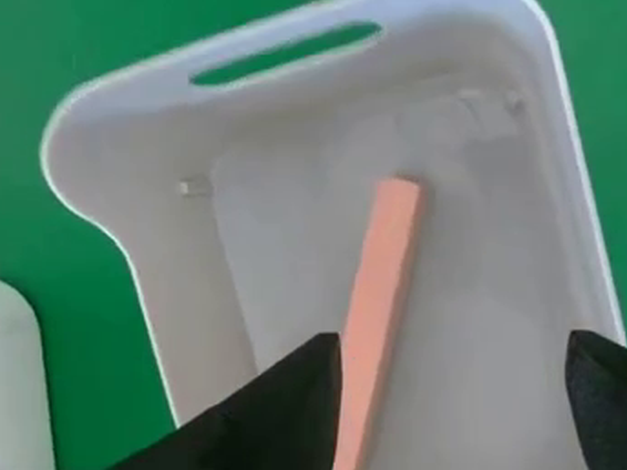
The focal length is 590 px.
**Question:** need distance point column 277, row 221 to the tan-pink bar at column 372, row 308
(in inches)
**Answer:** 2.1 inches

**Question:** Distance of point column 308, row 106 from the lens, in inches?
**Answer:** 8.8 inches

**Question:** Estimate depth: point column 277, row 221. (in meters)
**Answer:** 0.234 meters

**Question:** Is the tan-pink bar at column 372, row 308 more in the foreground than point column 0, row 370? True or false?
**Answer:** true

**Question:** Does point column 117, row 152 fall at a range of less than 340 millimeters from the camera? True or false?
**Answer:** true

